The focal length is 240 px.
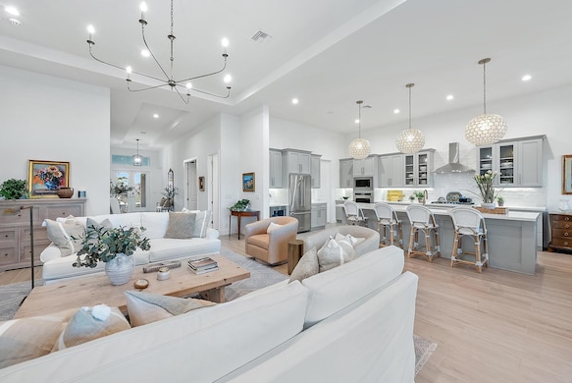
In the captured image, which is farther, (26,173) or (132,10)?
(26,173)

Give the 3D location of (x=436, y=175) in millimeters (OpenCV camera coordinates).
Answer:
(4083, -445, 6677)

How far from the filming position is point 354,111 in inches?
256

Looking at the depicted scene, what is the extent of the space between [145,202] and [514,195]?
13194 mm

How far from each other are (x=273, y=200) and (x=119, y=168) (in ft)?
26.3

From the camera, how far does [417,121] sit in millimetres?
7073

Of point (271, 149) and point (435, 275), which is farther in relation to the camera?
point (271, 149)

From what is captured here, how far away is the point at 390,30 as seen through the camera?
3133 millimetres

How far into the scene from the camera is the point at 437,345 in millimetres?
2091

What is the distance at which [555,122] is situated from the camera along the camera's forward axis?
5.11 meters

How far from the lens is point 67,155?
4351 millimetres

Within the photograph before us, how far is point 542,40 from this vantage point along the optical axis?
11.4 feet

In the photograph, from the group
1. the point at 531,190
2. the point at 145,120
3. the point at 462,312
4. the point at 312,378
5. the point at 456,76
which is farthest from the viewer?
the point at 145,120

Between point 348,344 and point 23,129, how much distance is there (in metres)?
5.93

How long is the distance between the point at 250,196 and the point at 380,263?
16.2 feet

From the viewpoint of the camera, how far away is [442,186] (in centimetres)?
659

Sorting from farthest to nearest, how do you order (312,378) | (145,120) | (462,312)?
(145,120) > (462,312) > (312,378)

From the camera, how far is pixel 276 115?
6.78 meters

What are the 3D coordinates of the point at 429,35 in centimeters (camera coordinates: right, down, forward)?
(191, -209, 327)

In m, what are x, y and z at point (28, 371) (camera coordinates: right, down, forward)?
(-0.62, 0.43, 0.56)

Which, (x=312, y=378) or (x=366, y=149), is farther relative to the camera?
(x=366, y=149)

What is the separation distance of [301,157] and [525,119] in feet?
16.8

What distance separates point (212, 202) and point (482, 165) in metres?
7.09
